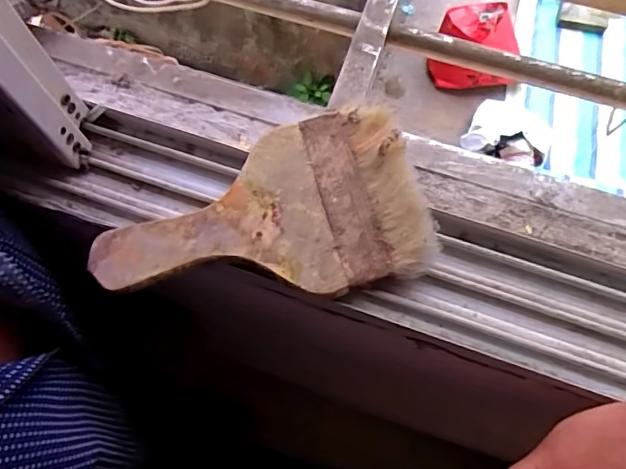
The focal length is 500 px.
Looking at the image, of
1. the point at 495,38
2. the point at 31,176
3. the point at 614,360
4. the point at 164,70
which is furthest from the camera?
the point at 495,38

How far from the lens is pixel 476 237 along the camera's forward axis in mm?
318

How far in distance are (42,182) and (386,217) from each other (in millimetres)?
226

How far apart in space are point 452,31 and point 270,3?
76.24 inches

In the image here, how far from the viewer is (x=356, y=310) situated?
0.980ft

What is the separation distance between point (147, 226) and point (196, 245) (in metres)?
0.03

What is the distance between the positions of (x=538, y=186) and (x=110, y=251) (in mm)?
274

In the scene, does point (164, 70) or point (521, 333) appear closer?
point (521, 333)

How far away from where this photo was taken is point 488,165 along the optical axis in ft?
1.11

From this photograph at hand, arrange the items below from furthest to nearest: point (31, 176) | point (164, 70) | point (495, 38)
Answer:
1. point (495, 38)
2. point (164, 70)
3. point (31, 176)

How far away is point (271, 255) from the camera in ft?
0.97

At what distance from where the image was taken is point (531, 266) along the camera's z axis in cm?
31.0

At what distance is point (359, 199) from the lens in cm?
30.2

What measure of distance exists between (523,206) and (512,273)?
47mm

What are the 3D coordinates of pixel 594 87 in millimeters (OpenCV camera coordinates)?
(203, -106, 367)

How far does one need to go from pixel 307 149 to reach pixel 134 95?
0.14 m

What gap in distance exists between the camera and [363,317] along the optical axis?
311 mm

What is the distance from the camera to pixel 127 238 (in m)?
0.30

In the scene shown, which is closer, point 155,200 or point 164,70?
point 155,200

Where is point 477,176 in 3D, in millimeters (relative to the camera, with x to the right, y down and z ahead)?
(109, -39, 338)

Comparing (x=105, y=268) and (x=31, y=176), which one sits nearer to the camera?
(x=105, y=268)

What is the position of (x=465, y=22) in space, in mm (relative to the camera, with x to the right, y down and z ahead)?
(616, -854, 2044)

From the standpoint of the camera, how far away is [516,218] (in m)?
0.33
